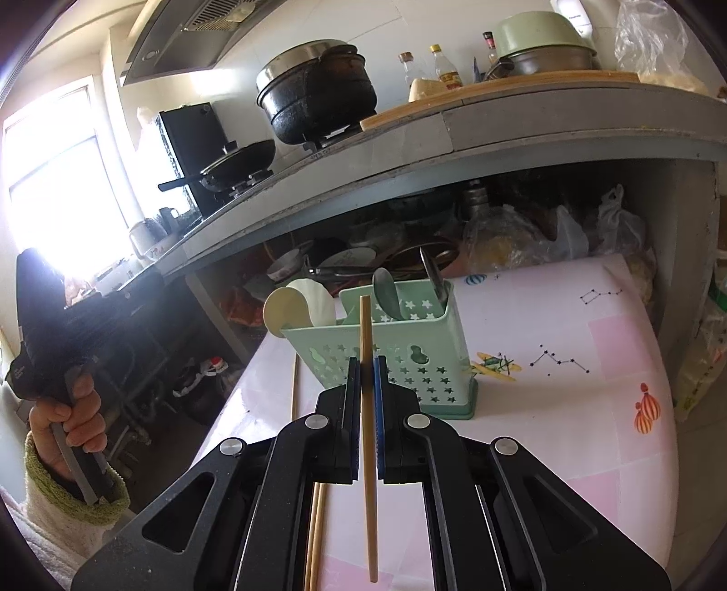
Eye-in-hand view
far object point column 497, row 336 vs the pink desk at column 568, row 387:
Point column 497, row 336.
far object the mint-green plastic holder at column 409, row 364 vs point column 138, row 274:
Point column 138, row 274.
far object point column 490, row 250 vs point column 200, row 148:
Point column 200, row 148.
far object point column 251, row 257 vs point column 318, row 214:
Point column 251, row 257.
